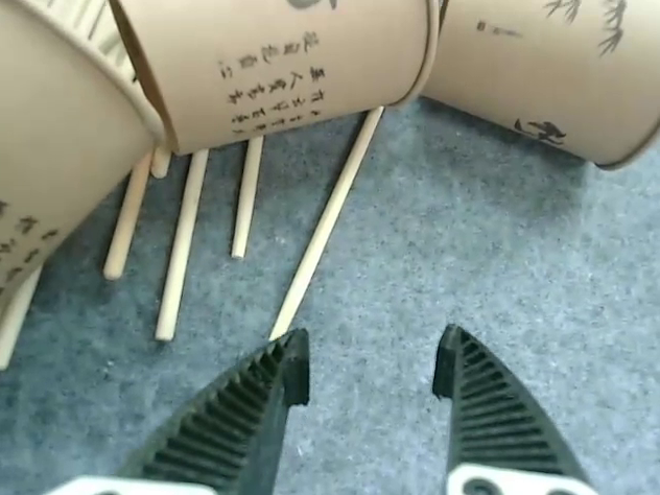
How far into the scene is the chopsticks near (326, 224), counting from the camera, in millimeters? 178 mm
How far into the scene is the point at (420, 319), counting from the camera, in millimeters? 173 mm
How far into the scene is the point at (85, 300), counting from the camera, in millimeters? 161 mm
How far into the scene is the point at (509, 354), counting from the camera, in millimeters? 174 mm
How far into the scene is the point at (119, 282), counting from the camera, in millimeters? 164 mm
